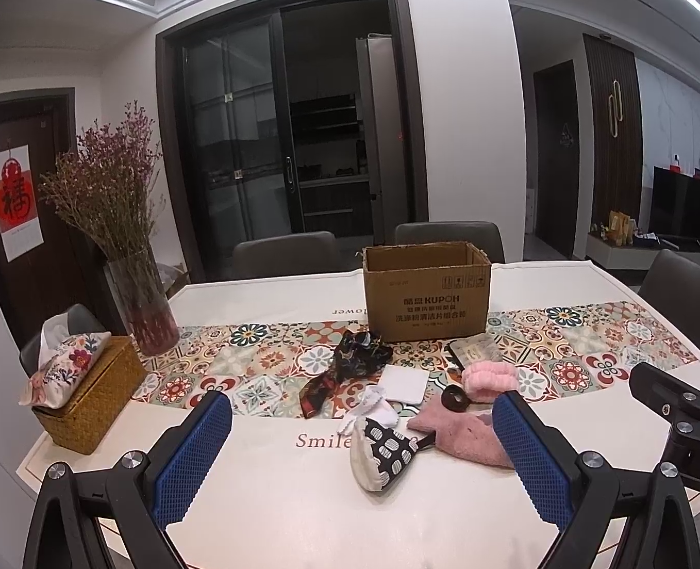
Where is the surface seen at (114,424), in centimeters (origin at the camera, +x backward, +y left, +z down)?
(-43.6, 45.3, 25.5)

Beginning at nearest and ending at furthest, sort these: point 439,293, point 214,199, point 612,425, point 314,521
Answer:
point 314,521, point 612,425, point 439,293, point 214,199

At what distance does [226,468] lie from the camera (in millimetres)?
366

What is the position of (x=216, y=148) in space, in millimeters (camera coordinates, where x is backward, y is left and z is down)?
(-1735, 835, -858)

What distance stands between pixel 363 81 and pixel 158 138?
4.345 feet

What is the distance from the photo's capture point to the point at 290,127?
164.4 centimetres

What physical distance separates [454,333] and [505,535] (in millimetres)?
400

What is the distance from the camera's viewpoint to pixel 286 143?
66.25 inches

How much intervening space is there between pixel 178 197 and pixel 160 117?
1.841 ft

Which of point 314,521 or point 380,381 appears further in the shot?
point 380,381

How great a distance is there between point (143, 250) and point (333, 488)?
0.611m

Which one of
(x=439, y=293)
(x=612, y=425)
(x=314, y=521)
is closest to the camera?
(x=314, y=521)

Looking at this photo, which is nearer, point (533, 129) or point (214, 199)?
point (214, 199)

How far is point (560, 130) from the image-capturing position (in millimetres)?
2588

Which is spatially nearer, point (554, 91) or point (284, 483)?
point (284, 483)

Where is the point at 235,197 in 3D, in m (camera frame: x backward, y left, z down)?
(-1.864, 0.721, -0.555)

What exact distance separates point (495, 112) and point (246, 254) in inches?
57.34

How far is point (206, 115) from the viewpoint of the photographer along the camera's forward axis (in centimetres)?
164.5

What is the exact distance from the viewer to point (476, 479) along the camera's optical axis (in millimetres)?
314

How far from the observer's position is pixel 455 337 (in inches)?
23.48

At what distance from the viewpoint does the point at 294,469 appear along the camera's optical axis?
1.195 ft

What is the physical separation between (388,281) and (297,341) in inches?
9.51

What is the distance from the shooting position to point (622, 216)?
1913mm
